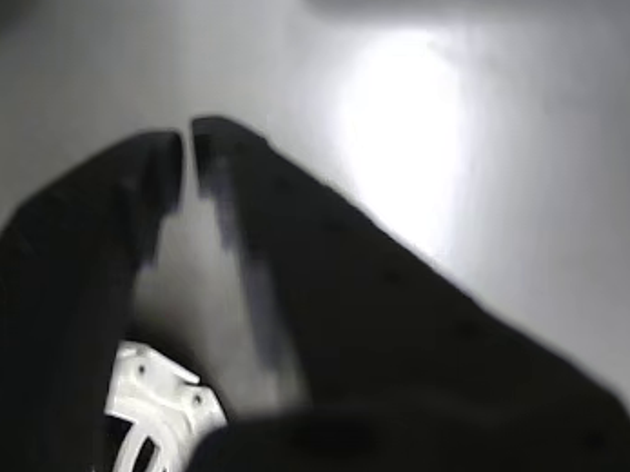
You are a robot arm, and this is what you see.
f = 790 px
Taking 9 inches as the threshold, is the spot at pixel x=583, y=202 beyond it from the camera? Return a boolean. false
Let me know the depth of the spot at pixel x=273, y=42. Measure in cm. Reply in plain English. The range from the camera to the spot at pixel x=273, y=42 is 14.3 centimeters.
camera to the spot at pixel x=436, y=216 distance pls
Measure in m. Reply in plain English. Measured from the camera, the spot at pixel x=436, y=216 is 0.152 meters away.
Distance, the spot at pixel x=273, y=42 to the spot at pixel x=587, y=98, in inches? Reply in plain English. The real-world distance between the spot at pixel x=273, y=42 and the spot at pixel x=587, y=98 is approximately 2.3 inches.
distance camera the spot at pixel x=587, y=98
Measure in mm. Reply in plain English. Seen from the camera, the spot at pixel x=587, y=98 lies at a depth of 121 millimeters.
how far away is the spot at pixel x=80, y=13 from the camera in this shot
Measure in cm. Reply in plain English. Measured from the camera, the spot at pixel x=80, y=13 is 16.0 centimeters away.
